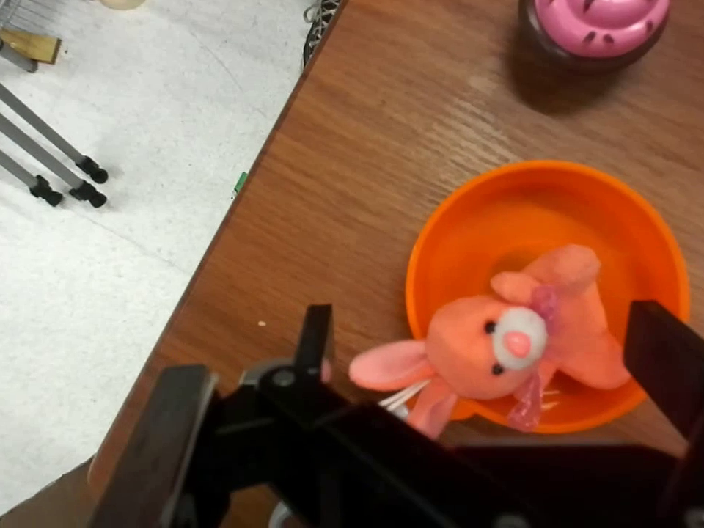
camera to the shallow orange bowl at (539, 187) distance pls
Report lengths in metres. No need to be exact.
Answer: About 0.19 metres
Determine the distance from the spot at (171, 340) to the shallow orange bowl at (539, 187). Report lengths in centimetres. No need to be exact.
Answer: About 15 centimetres
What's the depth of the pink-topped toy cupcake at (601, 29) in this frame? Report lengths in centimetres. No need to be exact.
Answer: About 17 centimetres
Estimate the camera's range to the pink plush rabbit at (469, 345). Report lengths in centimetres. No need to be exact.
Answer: About 16 centimetres
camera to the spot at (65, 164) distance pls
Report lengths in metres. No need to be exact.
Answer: About 1.01 metres
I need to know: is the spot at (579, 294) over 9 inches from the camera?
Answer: No
